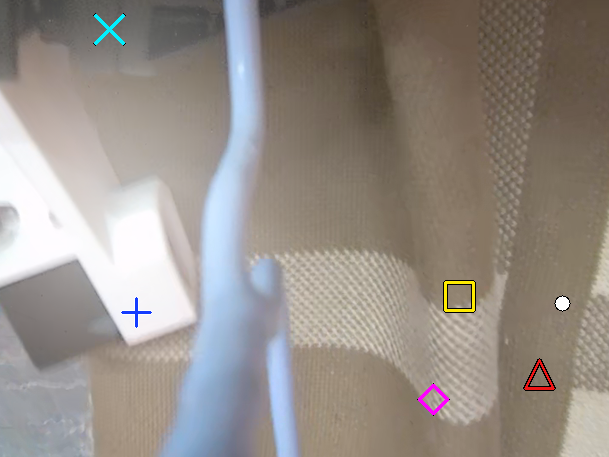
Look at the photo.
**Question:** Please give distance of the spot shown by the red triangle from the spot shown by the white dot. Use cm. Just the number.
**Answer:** 2.3

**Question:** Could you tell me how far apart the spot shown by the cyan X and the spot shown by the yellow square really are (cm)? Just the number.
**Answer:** 11.2

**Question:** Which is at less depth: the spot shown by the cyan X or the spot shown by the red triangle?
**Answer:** spot shown by the cyan X

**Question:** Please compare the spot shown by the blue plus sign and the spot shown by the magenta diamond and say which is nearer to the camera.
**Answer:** spot shown by the blue plus sign

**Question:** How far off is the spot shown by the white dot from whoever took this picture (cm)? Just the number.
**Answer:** 18.0

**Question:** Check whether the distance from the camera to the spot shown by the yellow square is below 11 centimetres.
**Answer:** No.

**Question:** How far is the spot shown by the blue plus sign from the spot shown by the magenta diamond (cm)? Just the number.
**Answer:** 9.0

